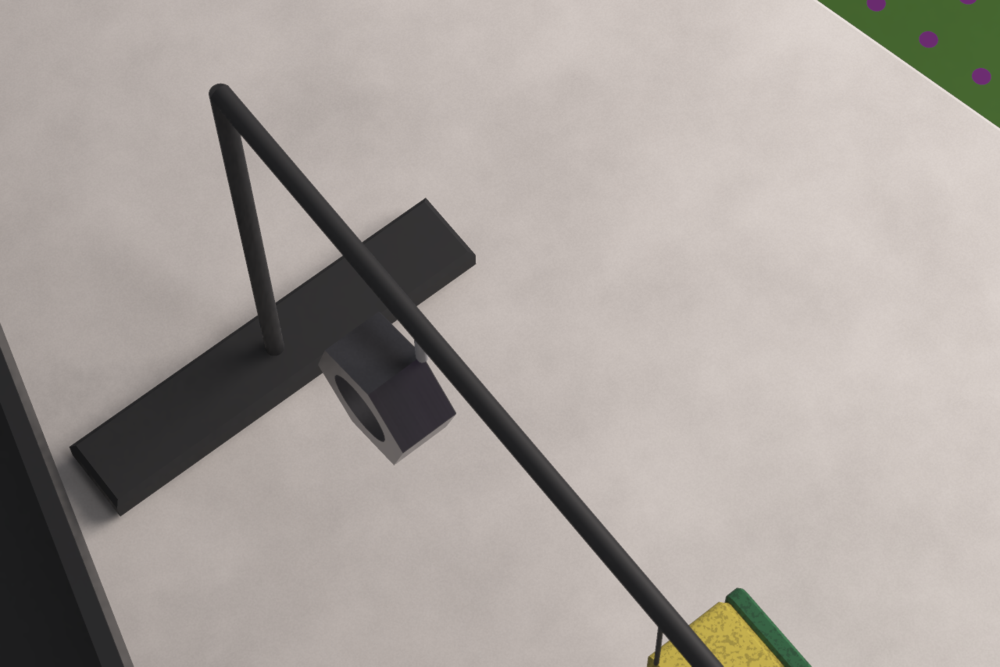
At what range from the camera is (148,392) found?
0.998 meters

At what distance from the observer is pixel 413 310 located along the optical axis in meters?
0.799

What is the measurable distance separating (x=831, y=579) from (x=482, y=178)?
20.1 cm

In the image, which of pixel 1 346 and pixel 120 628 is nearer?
pixel 1 346

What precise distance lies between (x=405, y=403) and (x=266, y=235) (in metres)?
0.231

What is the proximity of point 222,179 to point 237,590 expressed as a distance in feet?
0.536

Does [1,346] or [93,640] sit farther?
[1,346]

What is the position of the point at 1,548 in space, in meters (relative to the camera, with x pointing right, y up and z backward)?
(-0.176, -0.076, -0.983)

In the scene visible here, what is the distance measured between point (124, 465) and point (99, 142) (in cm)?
13.8

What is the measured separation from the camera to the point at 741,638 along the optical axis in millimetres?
807

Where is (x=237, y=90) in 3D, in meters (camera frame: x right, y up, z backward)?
(-0.100, 0.093, -1.061)

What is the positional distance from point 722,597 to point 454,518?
3.89 inches

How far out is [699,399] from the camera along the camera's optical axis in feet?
3.300

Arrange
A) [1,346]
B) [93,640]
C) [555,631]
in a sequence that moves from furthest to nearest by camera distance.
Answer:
1. [555,631]
2. [1,346]
3. [93,640]

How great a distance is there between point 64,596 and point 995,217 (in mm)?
368

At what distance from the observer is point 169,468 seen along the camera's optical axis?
98.6cm

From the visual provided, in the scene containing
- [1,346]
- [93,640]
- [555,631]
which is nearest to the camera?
[93,640]

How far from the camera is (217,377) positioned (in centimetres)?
99.9

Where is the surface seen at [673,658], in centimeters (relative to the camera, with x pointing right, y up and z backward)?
(5.0, -9.4, -80.5)

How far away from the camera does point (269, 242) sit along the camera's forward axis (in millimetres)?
1034

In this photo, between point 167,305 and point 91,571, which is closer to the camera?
point 91,571

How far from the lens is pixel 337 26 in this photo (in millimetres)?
1072

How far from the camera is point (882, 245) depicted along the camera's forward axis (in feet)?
3.380
